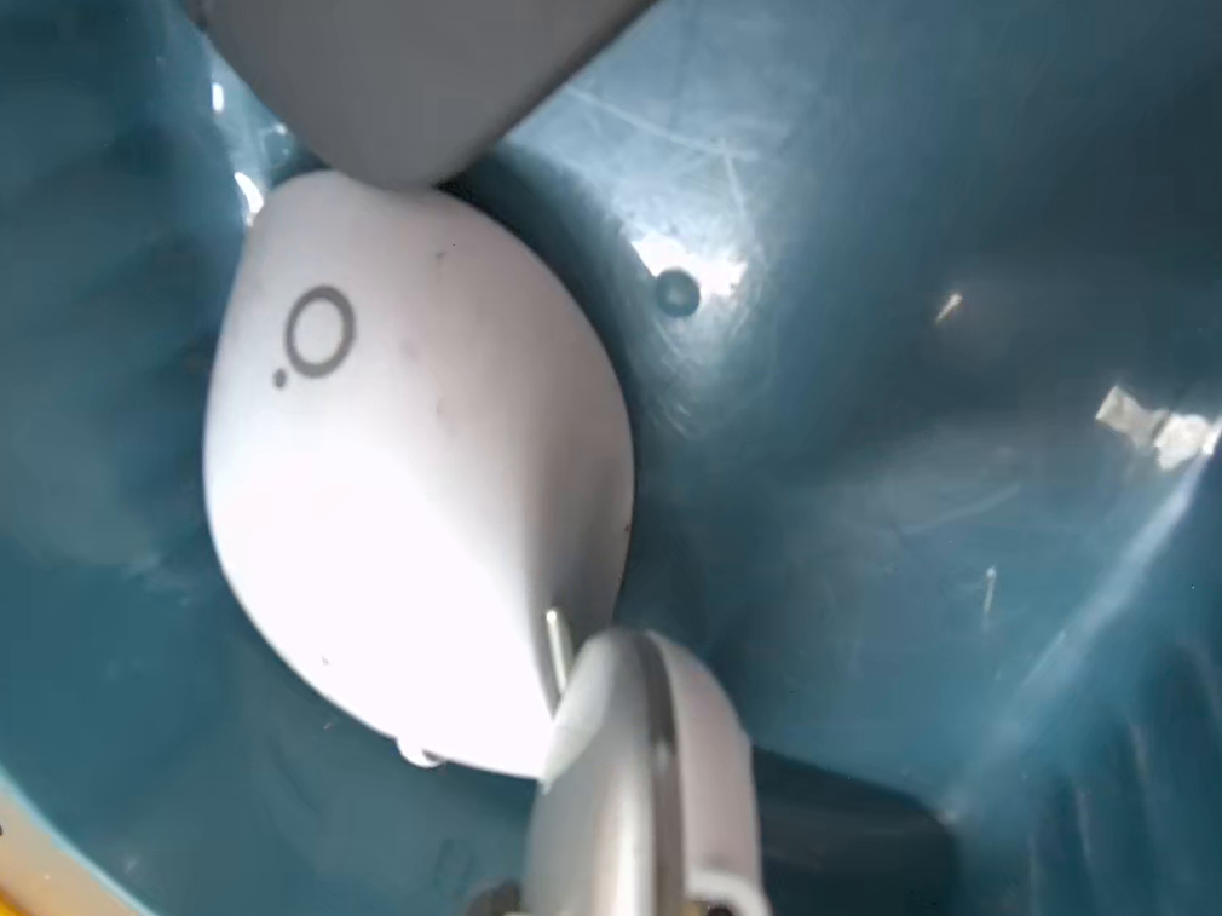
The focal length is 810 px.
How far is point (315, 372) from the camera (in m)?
0.099
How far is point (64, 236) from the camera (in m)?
0.103
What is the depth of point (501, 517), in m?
0.101
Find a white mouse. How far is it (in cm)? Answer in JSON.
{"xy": [416, 437], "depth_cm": 9.8}
